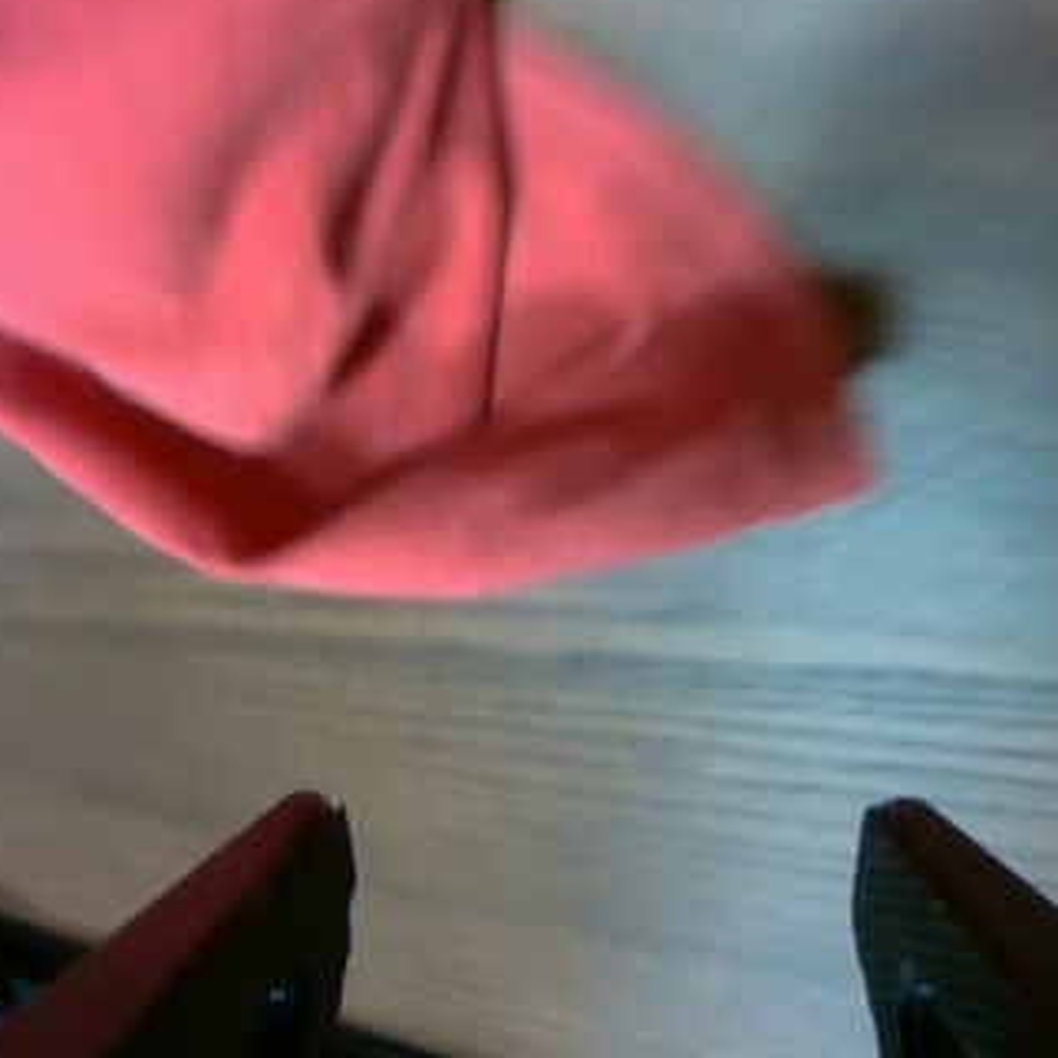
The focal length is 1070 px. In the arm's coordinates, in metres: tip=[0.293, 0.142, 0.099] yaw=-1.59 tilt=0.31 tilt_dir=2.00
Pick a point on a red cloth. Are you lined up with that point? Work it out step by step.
Red cloth: at (255, 222)
Spot straight below the gripper: (777, 352)
Offset right in the image: about -0.076 m
Offset up in the image: about 0.025 m
Image right, in the arm's axes = (cos(yaw), sin(yaw)) = (cos(-1.59), sin(-1.59)) = (-0.019, -1.000)
Image up, in the arm's axes = (-sin(yaw), cos(yaw)) = (1.000, -0.019)
Move = offset right * image right + offset up * image up = -0.076 * (-0.019, -1.000) + 0.025 * (1.000, -0.019) = (0.026, 0.076) m
Goal = tip + move = (0.293, 0.142) + (0.026, 0.076) = (0.319, 0.218) m
Length of the move = sqrt(0.026^2 + 0.076^2) = 0.080 m
Lined up (within 0.02 m)? 0.080 >= 0.02, so no
